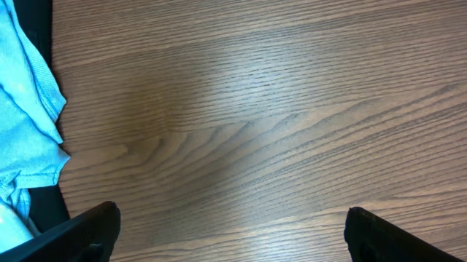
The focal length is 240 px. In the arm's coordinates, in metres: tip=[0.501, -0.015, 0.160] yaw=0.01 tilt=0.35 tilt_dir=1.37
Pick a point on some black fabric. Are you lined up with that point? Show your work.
Black fabric: pixel (49, 215)
Where the gripper would land: (222, 145)
Offset right in the image ≈ -0.182 m
Offset up in the image ≈ -0.074 m
Image right, in the arm's axes = (cos(yaw), sin(yaw)) = (cos(0.01), sin(0.01)) = (1.000, 0.010)
Image up, in the arm's axes = (-sin(yaw), cos(yaw)) = (-0.010, 1.000)
Move = offset right × image right + offset up × image up = -0.182 × (1.000, 0.010) + (-0.074) × (-0.010, 1.000) = (-0.181, -0.076) m
New position = tip + move = (0.501, -0.015) + (-0.181, -0.076) = (0.320, -0.091) m
Length of the move = √((-0.181)² + (-0.076)²) = 0.196 m
Lined up (within 0.02 m)? 0.196 ≥ 0.02, so no
